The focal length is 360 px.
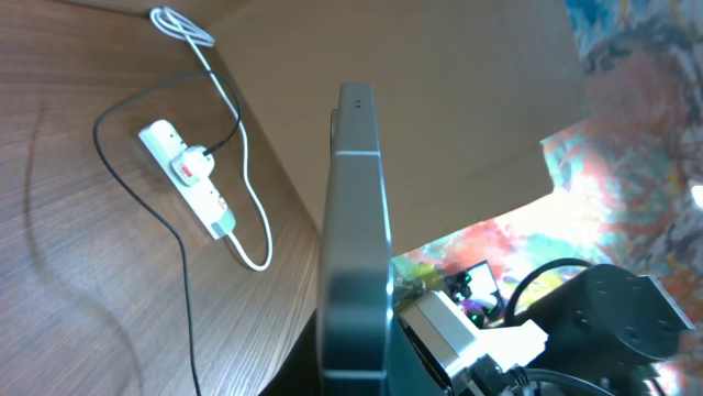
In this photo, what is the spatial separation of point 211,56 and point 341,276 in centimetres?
93.1

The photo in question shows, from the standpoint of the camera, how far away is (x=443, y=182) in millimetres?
956

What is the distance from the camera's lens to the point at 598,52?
2.19 metres

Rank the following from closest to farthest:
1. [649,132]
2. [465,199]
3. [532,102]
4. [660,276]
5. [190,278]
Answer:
[190,278] → [532,102] → [465,199] → [649,132] → [660,276]

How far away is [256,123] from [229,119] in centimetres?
13.9

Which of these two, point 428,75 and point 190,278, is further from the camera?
point 428,75

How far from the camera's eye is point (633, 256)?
256.1 centimetres

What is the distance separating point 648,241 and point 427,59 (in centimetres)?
263.9

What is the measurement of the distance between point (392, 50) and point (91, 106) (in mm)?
635

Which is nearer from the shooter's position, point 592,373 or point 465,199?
point 592,373

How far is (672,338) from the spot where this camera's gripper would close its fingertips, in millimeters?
213

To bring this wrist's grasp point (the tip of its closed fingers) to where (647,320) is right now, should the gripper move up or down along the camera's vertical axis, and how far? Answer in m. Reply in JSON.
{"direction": "down", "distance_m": 0.036}

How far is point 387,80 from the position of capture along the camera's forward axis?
0.88m

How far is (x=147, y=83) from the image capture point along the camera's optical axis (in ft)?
1.93

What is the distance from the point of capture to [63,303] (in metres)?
0.34

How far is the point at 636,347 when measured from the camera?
0.620ft

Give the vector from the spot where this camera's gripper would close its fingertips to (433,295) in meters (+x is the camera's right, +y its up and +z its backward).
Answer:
(0.046, -0.019, -0.101)

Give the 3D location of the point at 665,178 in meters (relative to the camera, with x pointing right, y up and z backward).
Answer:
(2.104, 0.137, -2.368)

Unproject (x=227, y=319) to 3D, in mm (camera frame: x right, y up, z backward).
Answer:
(-189, -183, -540)

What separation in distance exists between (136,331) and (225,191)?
32.4 centimetres

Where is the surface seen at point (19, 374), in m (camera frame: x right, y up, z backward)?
(-0.272, -0.143, -0.289)

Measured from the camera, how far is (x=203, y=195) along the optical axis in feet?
1.87

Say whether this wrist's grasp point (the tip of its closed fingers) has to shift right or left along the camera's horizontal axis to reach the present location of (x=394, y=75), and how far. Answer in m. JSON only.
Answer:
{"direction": "right", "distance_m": 0.106}

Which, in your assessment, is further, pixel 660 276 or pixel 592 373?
pixel 660 276

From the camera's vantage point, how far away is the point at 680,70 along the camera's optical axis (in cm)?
214.7

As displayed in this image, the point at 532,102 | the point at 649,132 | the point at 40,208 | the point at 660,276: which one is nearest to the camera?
the point at 40,208

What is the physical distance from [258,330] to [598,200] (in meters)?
2.63
